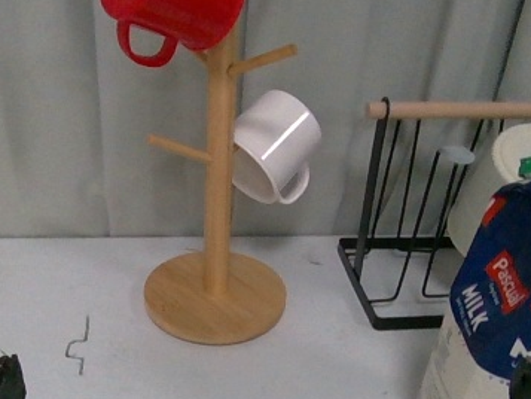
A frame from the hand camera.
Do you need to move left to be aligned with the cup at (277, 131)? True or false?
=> false
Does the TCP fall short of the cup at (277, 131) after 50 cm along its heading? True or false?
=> false
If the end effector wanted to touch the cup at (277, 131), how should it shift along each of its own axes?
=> right 5.1 cm / down 9.4 cm / forward 37.3 cm
